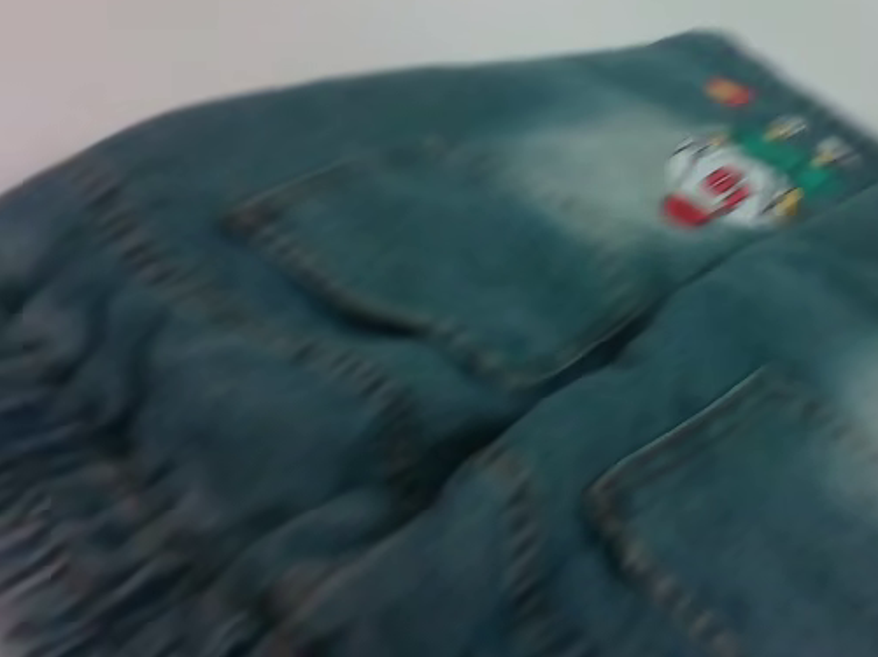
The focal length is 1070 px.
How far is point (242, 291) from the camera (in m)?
0.33
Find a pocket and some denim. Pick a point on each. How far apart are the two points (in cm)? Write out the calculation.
Pocket: at (421, 244), depth: about 37.3 cm
Denim: at (433, 370), depth: about 31.3 cm
Gap in the image plane: about 4.0 cm
Depth gap = 37.3 - 31.3 = 6.0 cm
Total distance = sqrt(gap in the image plane^2 + depth gap^2) = sqrt(4.0^2 + 6.0^2) = 7.2 cm
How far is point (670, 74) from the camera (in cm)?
55.8
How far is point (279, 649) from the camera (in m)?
0.24
